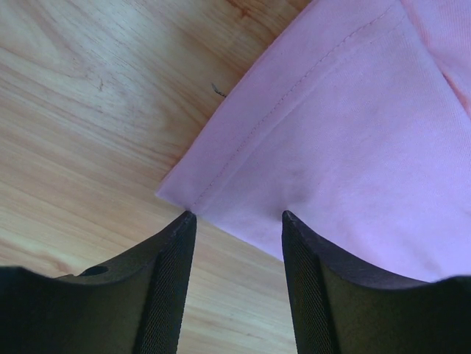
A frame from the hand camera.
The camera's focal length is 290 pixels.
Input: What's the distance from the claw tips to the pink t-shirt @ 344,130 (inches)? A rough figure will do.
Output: Around 3 inches, I'd say.
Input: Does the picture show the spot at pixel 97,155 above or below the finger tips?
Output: In the picture, the spot at pixel 97,155 is above the finger tips.
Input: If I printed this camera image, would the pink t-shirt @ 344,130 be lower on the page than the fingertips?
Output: No.
